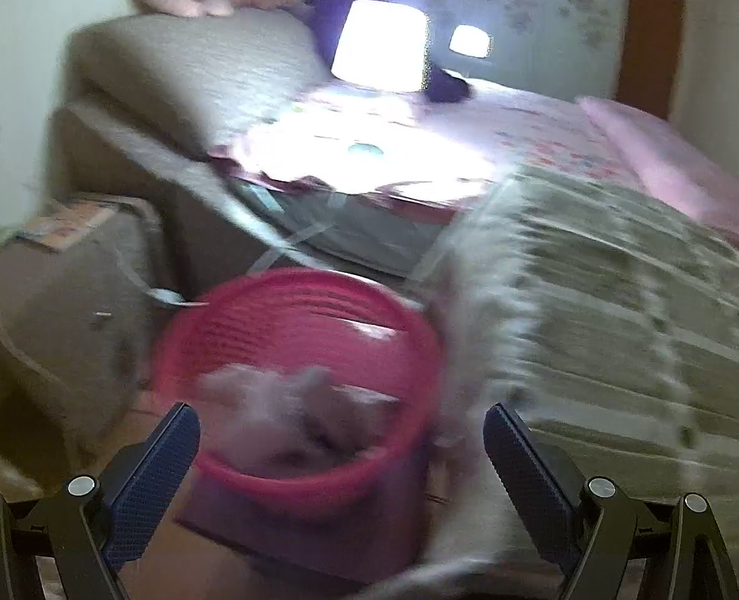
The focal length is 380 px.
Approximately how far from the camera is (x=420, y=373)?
28.1 cm

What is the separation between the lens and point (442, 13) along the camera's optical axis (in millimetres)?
2719

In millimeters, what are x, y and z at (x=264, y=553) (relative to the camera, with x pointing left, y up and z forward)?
(98, -248, 306)

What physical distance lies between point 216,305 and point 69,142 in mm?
869

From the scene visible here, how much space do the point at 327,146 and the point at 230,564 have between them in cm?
93.1

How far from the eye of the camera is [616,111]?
1330 millimetres

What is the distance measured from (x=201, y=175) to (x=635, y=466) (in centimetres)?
87.2

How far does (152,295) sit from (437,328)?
0.624 metres

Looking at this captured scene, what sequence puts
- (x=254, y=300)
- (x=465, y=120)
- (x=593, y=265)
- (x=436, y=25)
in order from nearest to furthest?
1. (x=593, y=265)
2. (x=254, y=300)
3. (x=465, y=120)
4. (x=436, y=25)

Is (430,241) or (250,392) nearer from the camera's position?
(250,392)

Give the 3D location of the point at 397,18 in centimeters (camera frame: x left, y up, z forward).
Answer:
(-6.6, 54.8, 60.3)

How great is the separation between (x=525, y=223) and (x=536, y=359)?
0.161 m

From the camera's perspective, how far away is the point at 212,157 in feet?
2.570

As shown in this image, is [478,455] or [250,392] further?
[250,392]

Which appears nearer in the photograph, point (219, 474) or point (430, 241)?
point (219, 474)

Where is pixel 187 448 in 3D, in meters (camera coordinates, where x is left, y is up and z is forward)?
(0.053, -0.044, 0.097)

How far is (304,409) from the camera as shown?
0.296 meters

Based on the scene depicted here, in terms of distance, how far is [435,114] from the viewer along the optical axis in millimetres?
1176

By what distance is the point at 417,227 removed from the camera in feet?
2.403

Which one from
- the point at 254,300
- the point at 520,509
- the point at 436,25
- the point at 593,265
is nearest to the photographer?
the point at 520,509

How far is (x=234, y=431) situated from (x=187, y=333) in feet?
0.289

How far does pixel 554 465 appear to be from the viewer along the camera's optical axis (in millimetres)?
78

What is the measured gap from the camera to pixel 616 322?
23.2 centimetres
